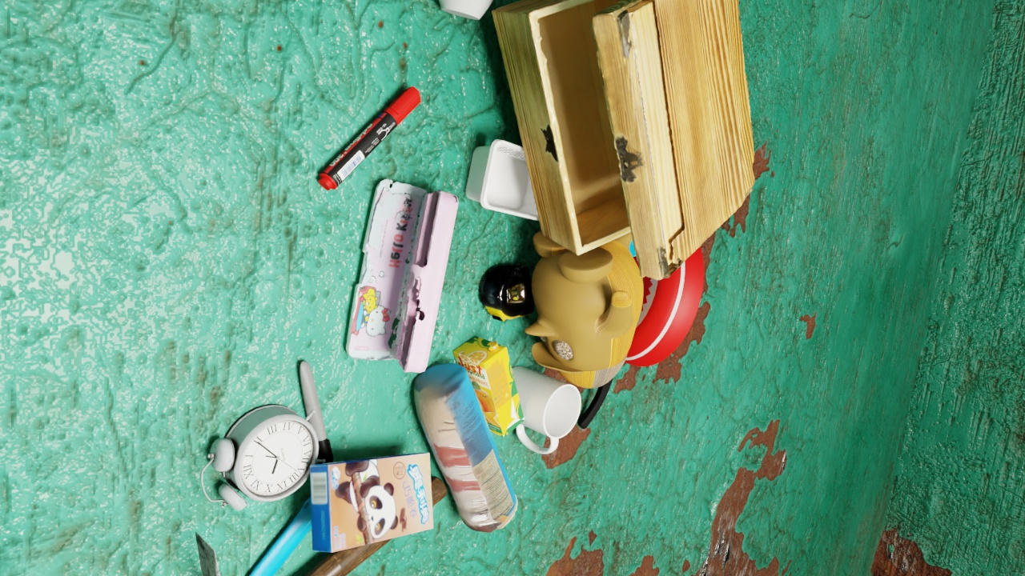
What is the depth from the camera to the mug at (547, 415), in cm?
98.9
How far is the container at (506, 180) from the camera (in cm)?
89.8
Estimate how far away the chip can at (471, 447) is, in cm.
91.9
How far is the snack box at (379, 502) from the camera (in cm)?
79.9
